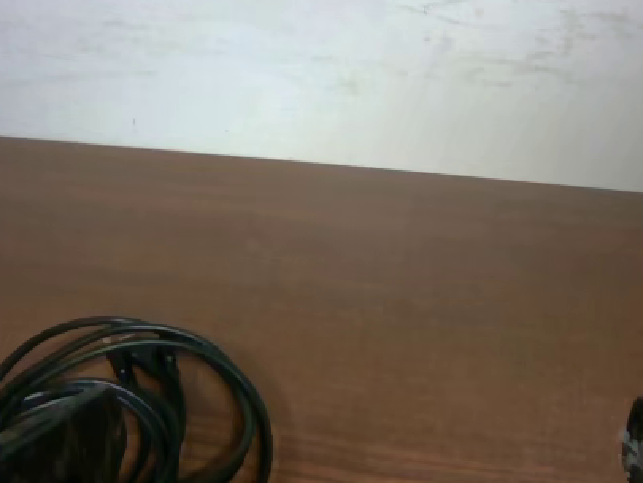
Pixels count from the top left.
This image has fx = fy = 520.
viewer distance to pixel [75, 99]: 655 millimeters
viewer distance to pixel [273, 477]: 275 millimeters
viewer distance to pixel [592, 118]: 547 millimeters
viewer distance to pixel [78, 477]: 87 millimeters
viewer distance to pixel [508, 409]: 307 millimeters
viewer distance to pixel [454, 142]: 592 millimeters
